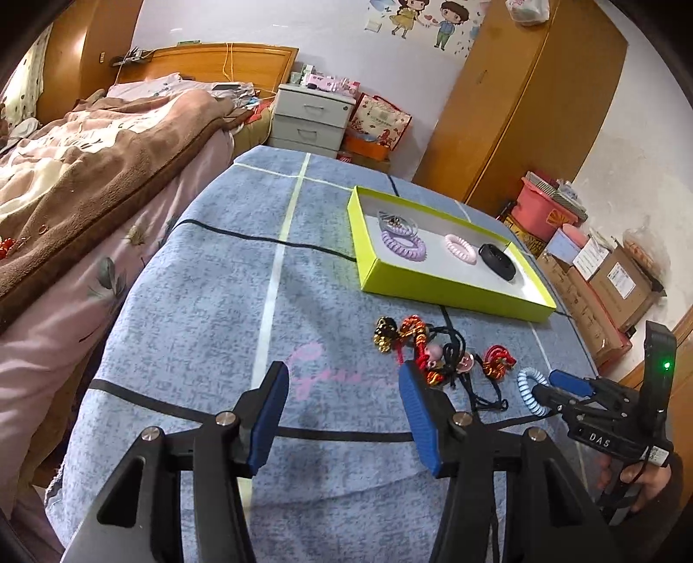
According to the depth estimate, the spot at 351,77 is 1275 millimeters from the camera.
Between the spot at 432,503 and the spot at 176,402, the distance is 156 millimeters.
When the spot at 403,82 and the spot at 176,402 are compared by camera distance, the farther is the spot at 403,82.
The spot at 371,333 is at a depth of 197 millimeters.
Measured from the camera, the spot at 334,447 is 129 millimeters away.
